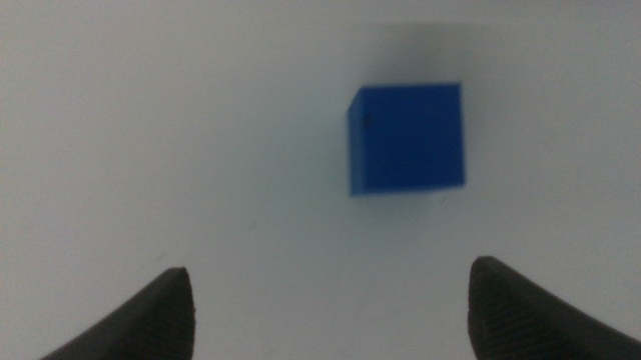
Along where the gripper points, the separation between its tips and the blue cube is 113 mm.
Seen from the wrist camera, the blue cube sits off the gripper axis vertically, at 8 mm up.
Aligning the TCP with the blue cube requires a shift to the right.
